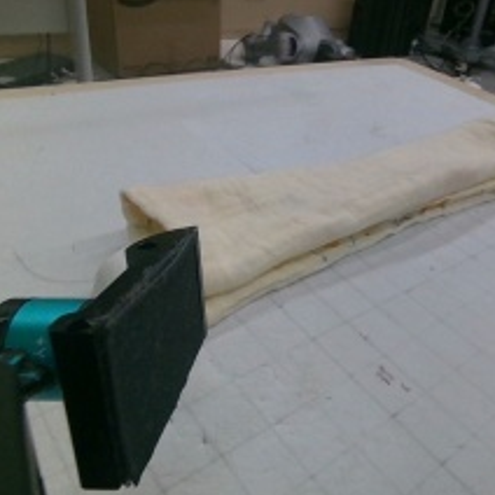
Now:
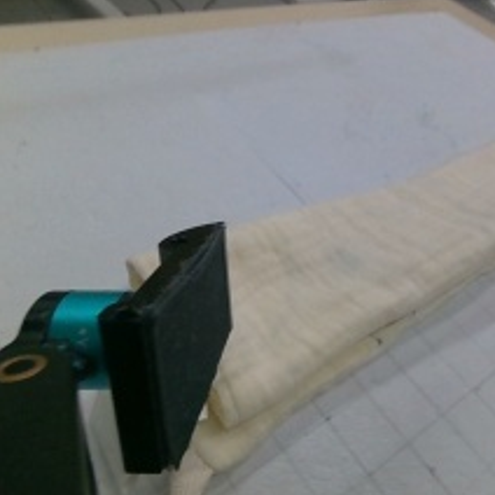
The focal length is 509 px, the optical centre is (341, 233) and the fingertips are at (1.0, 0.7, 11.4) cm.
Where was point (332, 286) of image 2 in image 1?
[282, 216]
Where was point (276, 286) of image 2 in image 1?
[238, 217]
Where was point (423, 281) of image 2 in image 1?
[357, 211]
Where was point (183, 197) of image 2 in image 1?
[166, 177]
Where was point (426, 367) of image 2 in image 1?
[365, 278]
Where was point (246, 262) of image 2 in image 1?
[214, 202]
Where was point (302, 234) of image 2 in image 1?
[260, 185]
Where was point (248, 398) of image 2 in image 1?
[213, 275]
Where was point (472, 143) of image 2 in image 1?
[415, 144]
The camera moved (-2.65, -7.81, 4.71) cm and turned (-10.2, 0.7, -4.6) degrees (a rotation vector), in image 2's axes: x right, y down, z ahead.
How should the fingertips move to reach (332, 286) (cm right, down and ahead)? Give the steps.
Same point in image 1: (282, 216)
Lens distortion: small
Corrected for the turn = (282, 216) rotated by (10.2, -0.7, 4.6) degrees = (280, 119)
Shift in y = 119 - 286 = -167 px
Pixels from centre = 119 - 233 = -114 px
Depth = (focal length * move down - pixels from centre * move ahead) / shift = (509 * (-7.81) - (-114) * 4.71) / (-167) = (-3975.29 - (-536.94)) / (-167) = -3438.35 / (-167) = 20.6 cm
Right of the camera = (x - centre x) * depth / focal length = (332 - 341) * 20.6 / 509 = -0.4 cm
Down from the camera = (y - centre y) * depth / focal length = (286 - 233) * 20.6 / 509 = 2.1 cm
Offset = (right, down, depth) - fingertips = (-0.4, 2.1, 20.6) - (1.0, 0.7, 11.4) = (-1.4, 1.4, 9.2) cm
Between the fingers? no
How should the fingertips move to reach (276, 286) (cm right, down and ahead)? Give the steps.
Same point in image 1: (238, 217)
Lens distortion: small
Corrected for the turn = (238, 217) rotated by (10.2, -0.7, 4.6) degrees = (234, 116)
Shift in y = 116 - 286 = -170 px
Pixels from centre = 116 - 233 = -117 px
Depth = (focal length * move down - pixels from centre * move ahead) / shift = (509 * (-7.81) - (-117) * 4.71) / (-170) = (-3975.29 - (-551.07)) / (-170) = -3424.22 / (-170) = 20.1 cm
Right of the camera = (x - centre x) * depth / focal length = (276 - 341) * 20.1 / 509 = -2.6 cm
Down from the camera = (y - centre y) * depth / focal length = (286 - 233) * 20.1 / 509 = 2.1 cm
Offset = (right, down, depth) - fingertips = (-2.6, 2.1, 20.1) - (1.0, 0.7, 11.4) = (-3.6, 1.4, 8.7) cm
Between the fingers? no
